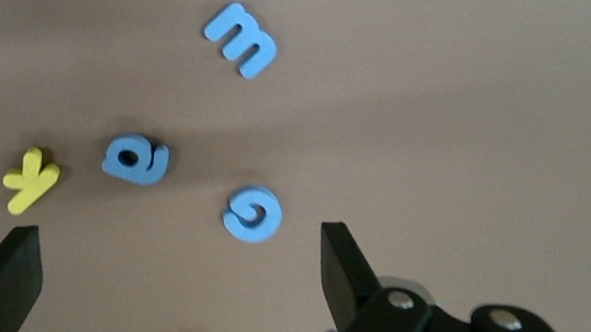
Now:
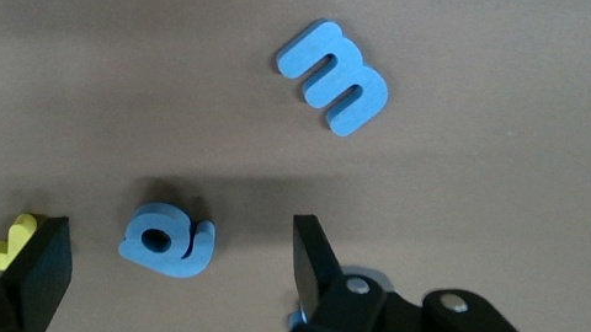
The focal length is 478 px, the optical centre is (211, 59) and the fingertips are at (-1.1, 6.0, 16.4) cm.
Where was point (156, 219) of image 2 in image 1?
[128, 143]
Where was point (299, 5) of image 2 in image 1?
out of view
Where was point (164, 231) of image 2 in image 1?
[133, 151]
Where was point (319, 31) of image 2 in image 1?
[230, 9]
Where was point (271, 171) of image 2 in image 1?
[204, 106]
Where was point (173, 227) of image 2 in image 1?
[139, 148]
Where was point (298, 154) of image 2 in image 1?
[222, 93]
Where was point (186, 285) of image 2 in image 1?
[150, 191]
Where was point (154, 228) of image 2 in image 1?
[126, 149]
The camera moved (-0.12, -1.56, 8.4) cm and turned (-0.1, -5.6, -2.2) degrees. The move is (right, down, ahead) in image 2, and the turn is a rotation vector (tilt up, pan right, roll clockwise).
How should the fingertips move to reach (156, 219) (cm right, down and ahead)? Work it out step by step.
In image 1: (128, 143)
Lens distortion: small
With the camera's turn undone = (128, 143) rotated by (0.1, 5.6, 2.2) degrees = (172, 139)
Parallax in y = 139 - 219 = -80 px
Pixels from centre = 139 - 59 = 80 px
Depth = (focal length × move down - pixels from centre × move ahead) / parallax = (478 × (-1.56) - 80 × 8.4) / (-80) = (-745.68 - 672) / (-80) = -1417.68 / (-80) = 17.7 cm
Right of the camera = (x - centre x) × depth / focal length = (156 - 211) × 17.7 / 478 = -2.0 cm
Down from the camera = (y - centre y) × depth / focal length = (219 - 59) × 17.7 / 478 = 5.9 cm
From the fingertips = (right, down, depth) - fingertips = (-2.0, 5.9, 17.7) - (-1.1, 6.0, 16.4) = (-0.9, -0.1, 1.3) cm
If I closed now, would that point be between the fingertips? maybe
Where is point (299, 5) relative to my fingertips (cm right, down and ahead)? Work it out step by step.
In image 1: out of view, so can't triangulate
Depth ≈ 15.9 cm
Right of the camera = (x - centre x) × depth / focal length = (299 - 211) × 15.9 / 478 = 2.9 cm
Down from the camera = (y - centre y) × depth / focal length = (5 - 59) × 15.9 / 478 = -1.8 cm
From the fingertips = (right, down, depth) - fingertips = (2.9, -1.8, 15.9) - (-1.1, 6.0, 16.4) = (4.0, -7.8, -0.5) cm
If I closed now, would that point be between the fingertips? no
